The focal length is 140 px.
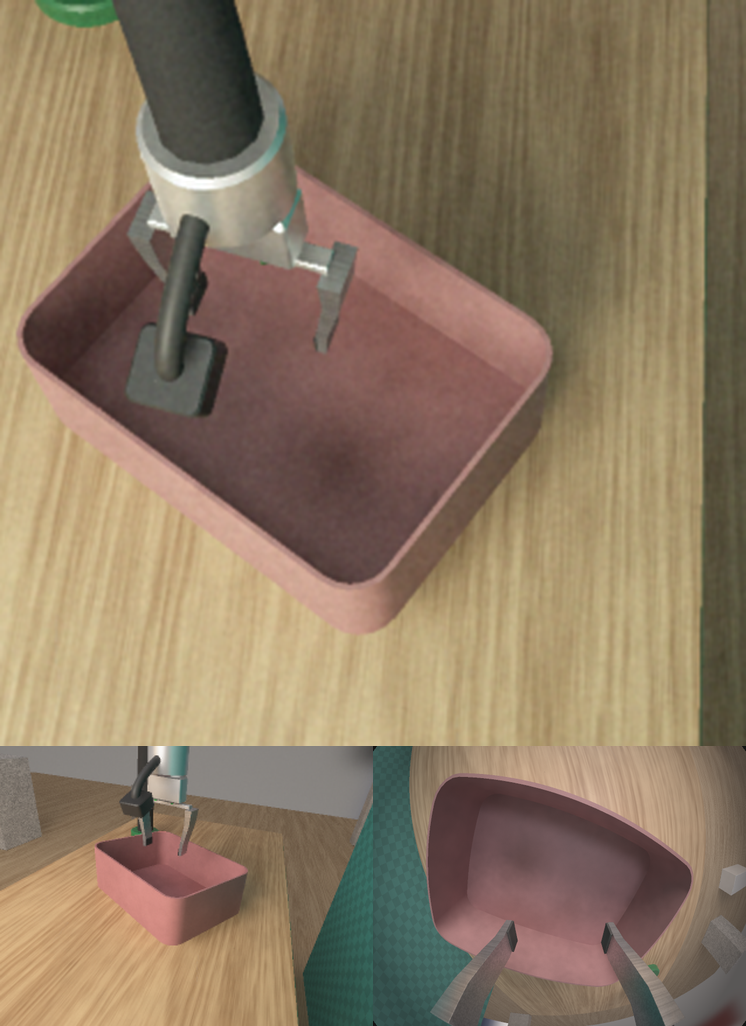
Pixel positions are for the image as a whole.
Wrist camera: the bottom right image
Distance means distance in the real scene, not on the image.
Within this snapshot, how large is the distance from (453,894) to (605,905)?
0.227m

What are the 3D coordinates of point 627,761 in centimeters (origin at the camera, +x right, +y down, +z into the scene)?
(9.4, -17.0, 12.8)

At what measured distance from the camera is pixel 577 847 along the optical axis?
17.7 centimetres

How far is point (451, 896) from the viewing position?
16.1 centimetres

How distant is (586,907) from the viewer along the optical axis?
212 mm

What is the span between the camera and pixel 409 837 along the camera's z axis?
0.295m

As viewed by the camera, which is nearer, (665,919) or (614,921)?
(665,919)

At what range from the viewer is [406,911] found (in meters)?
0.270

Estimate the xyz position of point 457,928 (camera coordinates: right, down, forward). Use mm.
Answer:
(-147, 62, 163)

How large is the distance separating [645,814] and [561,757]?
0.446ft

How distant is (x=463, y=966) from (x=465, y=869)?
0.570 meters

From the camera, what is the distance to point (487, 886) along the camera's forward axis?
202 millimetres

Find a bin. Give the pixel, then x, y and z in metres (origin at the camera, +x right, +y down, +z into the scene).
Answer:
[547,876], at (-0.017, -0.013, 0.194)

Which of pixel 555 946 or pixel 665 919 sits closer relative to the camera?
pixel 665 919

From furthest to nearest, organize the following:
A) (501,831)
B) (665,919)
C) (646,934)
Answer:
(501,831) > (646,934) > (665,919)

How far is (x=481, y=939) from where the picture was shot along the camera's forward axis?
170 mm

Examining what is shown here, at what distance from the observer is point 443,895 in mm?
140

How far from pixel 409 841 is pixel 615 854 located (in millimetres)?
649
